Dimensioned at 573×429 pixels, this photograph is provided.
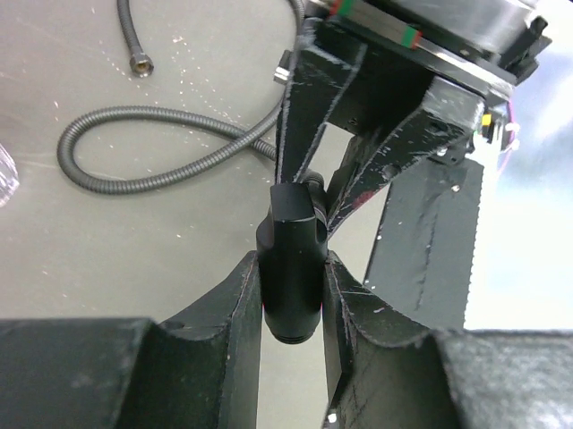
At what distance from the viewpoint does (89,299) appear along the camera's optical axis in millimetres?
307

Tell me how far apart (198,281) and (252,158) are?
5.85 inches

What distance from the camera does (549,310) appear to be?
1.297 feet

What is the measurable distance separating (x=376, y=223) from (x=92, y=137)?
1.050ft

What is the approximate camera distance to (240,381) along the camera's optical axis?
0.086 meters

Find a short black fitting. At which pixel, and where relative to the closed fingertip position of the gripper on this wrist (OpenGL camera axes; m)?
(291, 268), offset (-0.001, 0.001, 0.032)

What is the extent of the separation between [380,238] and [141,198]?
10.10 inches

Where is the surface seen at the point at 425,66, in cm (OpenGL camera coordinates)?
(4.4, 4.9, -11.4)

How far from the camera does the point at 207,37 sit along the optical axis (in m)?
0.446

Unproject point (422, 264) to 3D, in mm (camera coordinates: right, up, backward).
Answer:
(145, -54, -385)

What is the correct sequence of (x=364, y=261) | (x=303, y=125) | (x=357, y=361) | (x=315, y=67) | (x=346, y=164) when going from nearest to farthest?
1. (x=357, y=361)
2. (x=315, y=67)
3. (x=303, y=125)
4. (x=346, y=164)
5. (x=364, y=261)

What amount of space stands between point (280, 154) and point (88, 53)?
1.212ft

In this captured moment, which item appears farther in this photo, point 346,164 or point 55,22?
point 55,22

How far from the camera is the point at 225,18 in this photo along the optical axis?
46.5cm

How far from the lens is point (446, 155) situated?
0.442m

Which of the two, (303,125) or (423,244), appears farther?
(423,244)

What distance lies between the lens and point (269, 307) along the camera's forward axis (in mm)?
129

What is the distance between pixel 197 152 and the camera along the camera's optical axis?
1.256 ft
